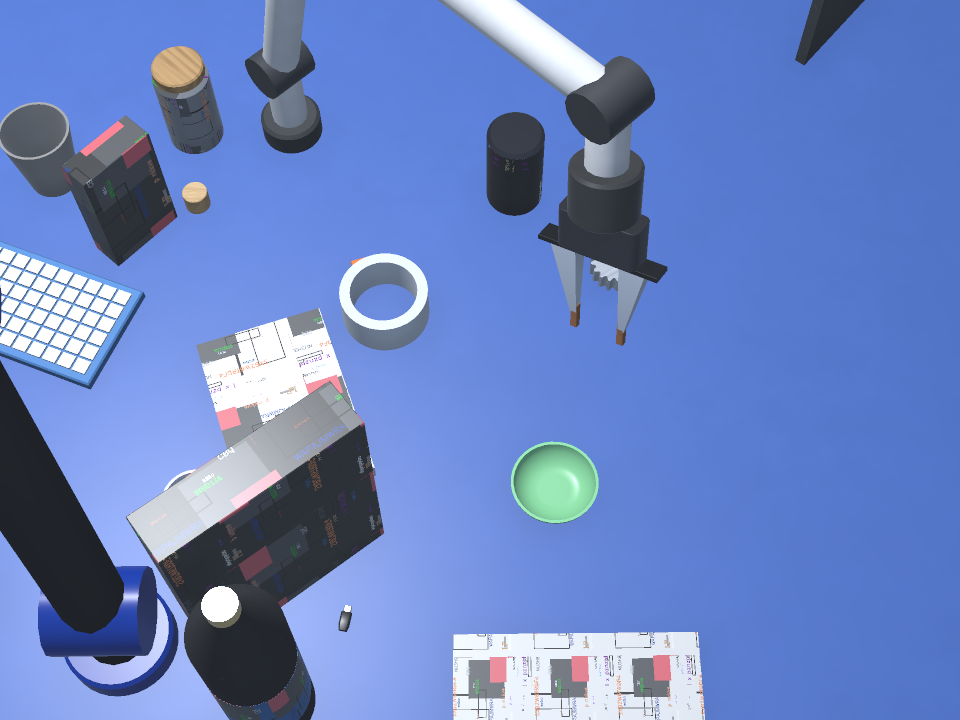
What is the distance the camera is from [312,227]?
5.506ft

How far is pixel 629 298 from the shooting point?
1394 millimetres

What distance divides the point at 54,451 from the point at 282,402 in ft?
0.84

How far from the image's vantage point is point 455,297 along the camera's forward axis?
1632 millimetres

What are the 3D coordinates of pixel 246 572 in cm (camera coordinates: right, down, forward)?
(-22.1, 20.1, 133.1)

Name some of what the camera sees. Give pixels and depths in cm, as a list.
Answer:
- jar (187, 99): 163.1 cm
- cylinder (196, 197): 166.8 cm

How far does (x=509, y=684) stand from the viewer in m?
1.39

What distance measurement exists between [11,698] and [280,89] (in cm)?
72.2

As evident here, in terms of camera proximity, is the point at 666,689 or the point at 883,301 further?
the point at 883,301

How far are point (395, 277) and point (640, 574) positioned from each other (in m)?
0.44

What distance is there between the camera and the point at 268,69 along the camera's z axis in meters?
1.60

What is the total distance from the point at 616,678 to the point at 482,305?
1.521 ft

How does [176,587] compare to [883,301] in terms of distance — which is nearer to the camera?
[176,587]

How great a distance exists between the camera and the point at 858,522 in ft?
4.92

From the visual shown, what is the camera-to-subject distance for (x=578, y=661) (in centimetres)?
140.2

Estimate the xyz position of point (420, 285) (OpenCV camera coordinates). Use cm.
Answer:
(-6.7, -8.4, 158.4)

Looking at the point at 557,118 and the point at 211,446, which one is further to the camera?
the point at 557,118

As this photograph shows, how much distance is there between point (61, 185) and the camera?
5.519ft
